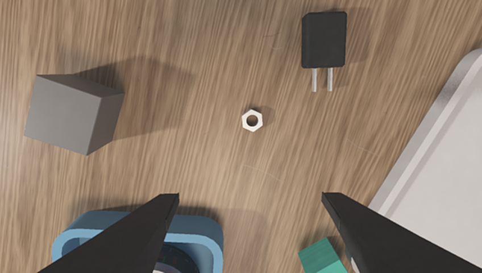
[request] how much left or right till im lined up with the charger
[A] left by 0.058 meters [B] right by 0.058 meters
[reply] B
[request] how much left or right till im lined up with point [414, 212]
[A] left by 0.159 meters [B] right by 0.159 meters
[reply] B
[request] how much left or right till im lined up with the nut
Answer in m.
[reply] right by 0.010 meters
[request] how much left or right till im lined up with the block at [321, 259]
[A] left by 0.067 meters [B] right by 0.067 meters
[reply] B
[request] how much left or right till im lined up with the cube at [73, 112]
[A] left by 0.117 meters [B] right by 0.117 meters
[reply] A
[request] how much left or right till im lined up with point [212, 45]
[A] left by 0.026 meters [B] right by 0.026 meters
[reply] A
[request] left or right of the jaws: point [275, 62]
[A] right [B] left
[reply] A
